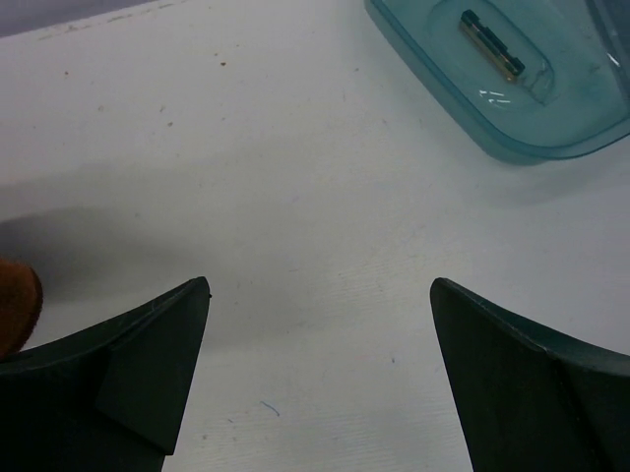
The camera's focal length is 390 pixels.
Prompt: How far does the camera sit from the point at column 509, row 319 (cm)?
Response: 10.1 cm

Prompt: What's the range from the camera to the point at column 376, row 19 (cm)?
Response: 42.6 cm

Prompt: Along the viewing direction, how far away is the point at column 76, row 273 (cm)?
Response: 46.2 cm

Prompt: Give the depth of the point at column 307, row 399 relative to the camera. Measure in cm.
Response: 39.5 cm

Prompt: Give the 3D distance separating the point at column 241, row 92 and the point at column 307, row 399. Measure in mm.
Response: 376 mm

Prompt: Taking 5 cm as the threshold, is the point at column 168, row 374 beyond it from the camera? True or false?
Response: True

